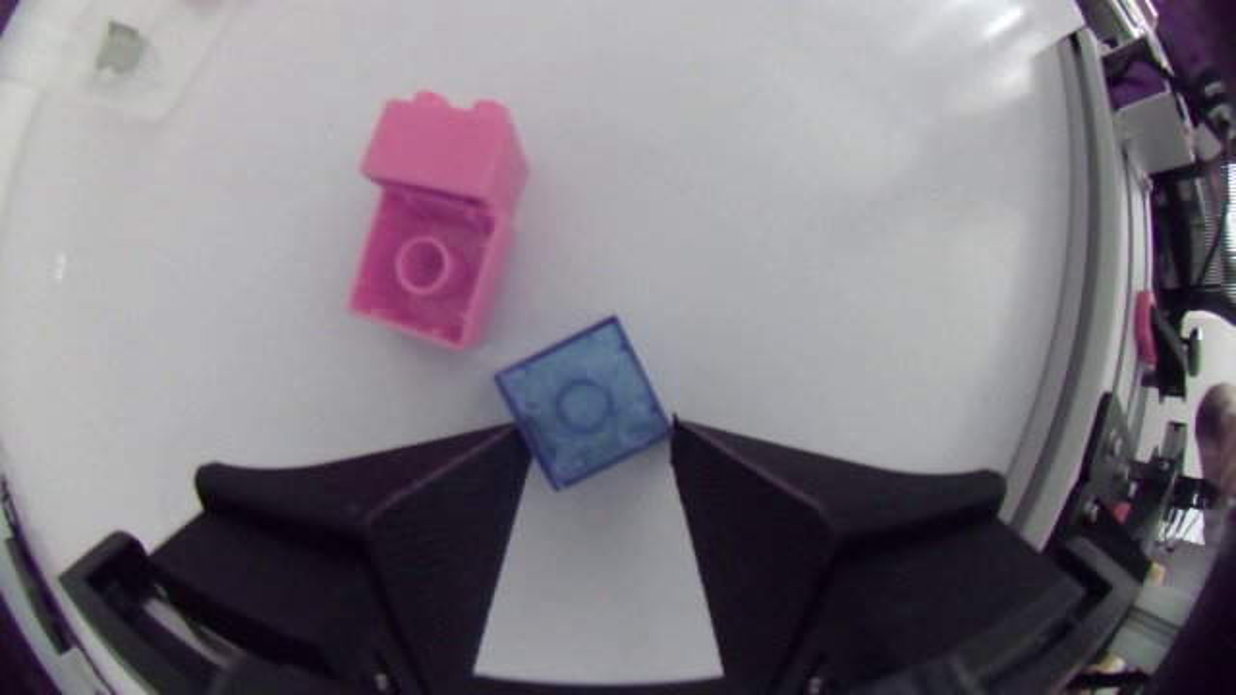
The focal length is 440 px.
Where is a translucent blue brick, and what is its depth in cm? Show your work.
Position in the image: (576, 389)
Endpoints: (523, 434), (644, 373)
Size in the image = √((644 - 523)² + (434 - 373)²) = 136 px
Actual size ≈ 3.1 cm
Depth = focal length · actual size / size in the image = 440 · 3.1 / 136 = 10.0 cm
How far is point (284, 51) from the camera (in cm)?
11.1
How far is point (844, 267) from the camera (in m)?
0.12
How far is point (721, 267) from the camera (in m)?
0.12
